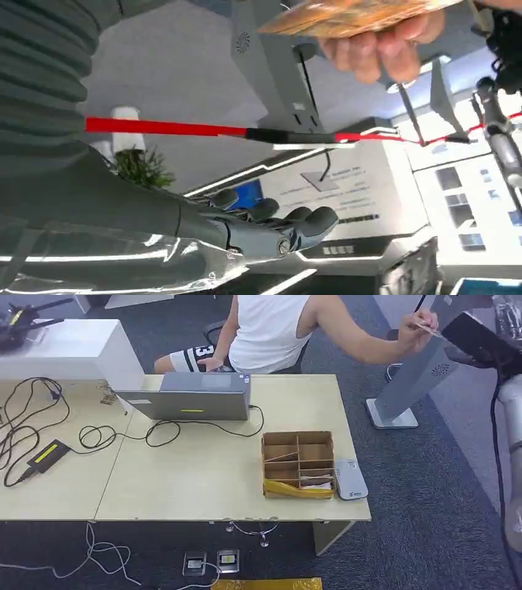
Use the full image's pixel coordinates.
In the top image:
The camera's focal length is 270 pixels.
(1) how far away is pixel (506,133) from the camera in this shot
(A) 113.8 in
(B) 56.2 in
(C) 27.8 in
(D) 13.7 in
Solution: (B) 56.2 in
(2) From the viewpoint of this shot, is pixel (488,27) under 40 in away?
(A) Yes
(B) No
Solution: (B) No
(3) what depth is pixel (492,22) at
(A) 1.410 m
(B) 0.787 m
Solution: (A) 1.410 m
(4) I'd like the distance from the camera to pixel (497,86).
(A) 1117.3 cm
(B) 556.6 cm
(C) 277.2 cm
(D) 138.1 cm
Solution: (D) 138.1 cm
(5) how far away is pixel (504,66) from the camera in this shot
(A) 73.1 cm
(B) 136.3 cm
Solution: (B) 136.3 cm
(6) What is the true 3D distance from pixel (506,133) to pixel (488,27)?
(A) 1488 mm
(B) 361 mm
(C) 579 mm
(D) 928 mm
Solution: (C) 579 mm
